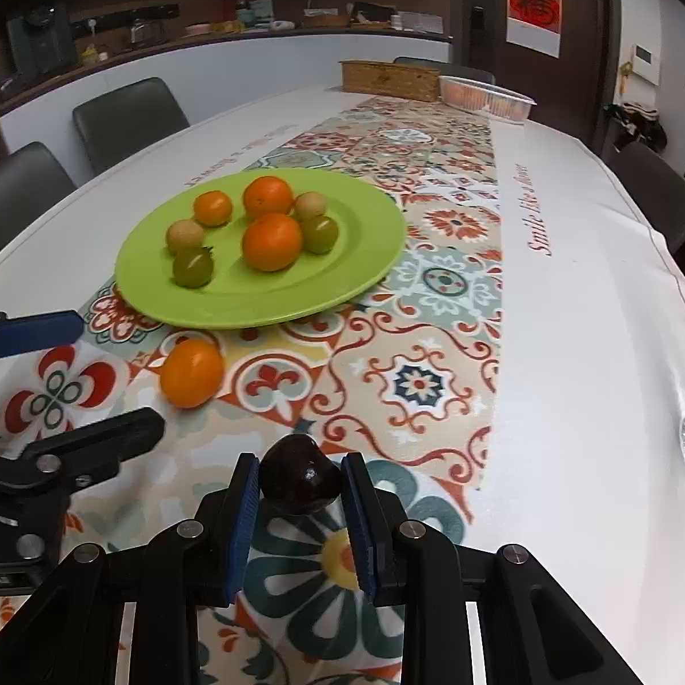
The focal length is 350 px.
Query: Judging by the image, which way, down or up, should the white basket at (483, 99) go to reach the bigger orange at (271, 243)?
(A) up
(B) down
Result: B
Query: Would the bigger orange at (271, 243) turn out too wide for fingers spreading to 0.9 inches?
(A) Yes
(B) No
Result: A
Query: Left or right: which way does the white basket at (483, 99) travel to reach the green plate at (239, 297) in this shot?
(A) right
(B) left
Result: B
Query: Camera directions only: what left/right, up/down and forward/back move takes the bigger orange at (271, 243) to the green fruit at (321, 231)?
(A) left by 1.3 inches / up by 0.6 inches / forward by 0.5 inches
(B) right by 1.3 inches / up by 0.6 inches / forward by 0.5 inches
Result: B
